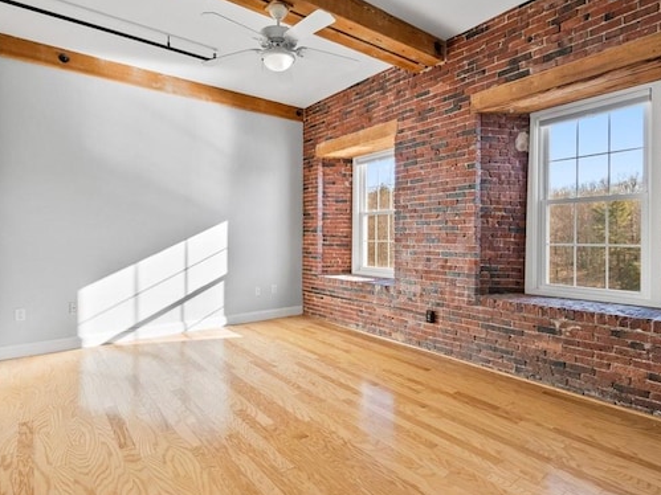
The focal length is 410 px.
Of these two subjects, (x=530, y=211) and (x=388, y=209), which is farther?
(x=388, y=209)

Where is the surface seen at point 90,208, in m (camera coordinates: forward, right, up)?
(3.99, -2.43, 0.40)

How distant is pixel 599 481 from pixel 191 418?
2192 mm

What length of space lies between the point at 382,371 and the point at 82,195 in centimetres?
334

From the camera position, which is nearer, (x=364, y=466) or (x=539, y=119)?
(x=364, y=466)

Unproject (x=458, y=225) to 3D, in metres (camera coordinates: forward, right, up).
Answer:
(3.81, 1.17, 0.20)

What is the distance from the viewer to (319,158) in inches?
217

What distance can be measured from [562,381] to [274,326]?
121 inches

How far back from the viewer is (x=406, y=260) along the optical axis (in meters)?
4.31

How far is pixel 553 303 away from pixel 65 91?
4770 millimetres

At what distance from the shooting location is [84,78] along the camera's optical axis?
3913 millimetres

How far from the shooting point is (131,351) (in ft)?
12.7

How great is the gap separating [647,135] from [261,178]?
392 centimetres

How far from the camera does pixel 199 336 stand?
4.48 metres

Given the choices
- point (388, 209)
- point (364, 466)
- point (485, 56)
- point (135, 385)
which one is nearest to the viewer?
point (364, 466)

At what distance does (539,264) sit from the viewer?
3763 mm

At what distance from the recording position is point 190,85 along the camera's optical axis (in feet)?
15.2

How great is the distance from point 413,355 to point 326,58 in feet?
10.1

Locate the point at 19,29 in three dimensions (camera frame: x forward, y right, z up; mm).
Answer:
(3401, -2729, 1909)

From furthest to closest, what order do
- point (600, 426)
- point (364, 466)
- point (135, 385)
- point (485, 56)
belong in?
1. point (485, 56)
2. point (135, 385)
3. point (600, 426)
4. point (364, 466)

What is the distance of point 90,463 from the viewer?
6.53 ft

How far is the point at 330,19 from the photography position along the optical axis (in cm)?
261

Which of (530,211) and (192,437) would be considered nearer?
(192,437)
